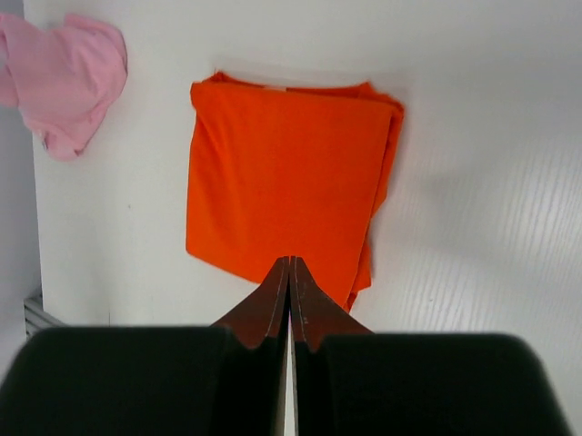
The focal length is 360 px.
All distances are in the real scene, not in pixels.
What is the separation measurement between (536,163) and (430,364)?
306 mm

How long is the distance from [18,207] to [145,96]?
41.9 cm

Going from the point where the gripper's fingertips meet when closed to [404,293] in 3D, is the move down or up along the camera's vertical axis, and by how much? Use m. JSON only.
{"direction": "down", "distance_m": 0.053}

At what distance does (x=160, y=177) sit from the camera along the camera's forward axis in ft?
1.55

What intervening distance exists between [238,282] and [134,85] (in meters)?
0.30

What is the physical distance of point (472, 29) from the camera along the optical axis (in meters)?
0.28

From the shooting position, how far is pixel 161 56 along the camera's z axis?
1.441ft

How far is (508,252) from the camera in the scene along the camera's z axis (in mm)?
290

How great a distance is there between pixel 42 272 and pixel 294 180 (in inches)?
23.64

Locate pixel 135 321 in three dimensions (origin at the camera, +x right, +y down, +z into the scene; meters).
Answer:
(-0.249, 0.160, 0.559)

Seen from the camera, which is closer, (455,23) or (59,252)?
(455,23)

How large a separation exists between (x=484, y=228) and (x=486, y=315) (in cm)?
7.8

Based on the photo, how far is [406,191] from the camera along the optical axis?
0.32 metres

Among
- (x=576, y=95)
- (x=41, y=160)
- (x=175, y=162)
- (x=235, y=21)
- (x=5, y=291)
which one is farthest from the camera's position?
(x=5, y=291)

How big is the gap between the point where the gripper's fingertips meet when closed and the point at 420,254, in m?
0.21

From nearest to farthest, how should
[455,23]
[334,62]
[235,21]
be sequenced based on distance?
[455,23] → [334,62] → [235,21]

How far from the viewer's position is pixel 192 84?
38.5 centimetres

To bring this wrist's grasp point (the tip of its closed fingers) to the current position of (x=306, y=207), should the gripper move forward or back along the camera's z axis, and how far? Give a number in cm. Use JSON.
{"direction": "forward", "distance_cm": 19.2}

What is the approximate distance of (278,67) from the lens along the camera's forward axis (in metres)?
0.37

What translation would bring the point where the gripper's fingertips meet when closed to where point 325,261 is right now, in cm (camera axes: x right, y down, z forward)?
(3.5, 2.2, 19.7)

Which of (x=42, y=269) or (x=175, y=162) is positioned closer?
(x=175, y=162)

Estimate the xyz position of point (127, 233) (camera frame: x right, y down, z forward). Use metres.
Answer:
(-0.243, 0.020, 0.522)

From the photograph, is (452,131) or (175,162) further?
(175,162)

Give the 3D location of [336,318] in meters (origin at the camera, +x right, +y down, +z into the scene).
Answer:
(0.011, 0.023, 0.082)

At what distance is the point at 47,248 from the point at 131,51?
16.13 inches

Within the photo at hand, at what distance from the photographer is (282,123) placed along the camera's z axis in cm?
34.6

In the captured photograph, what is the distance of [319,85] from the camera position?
345mm
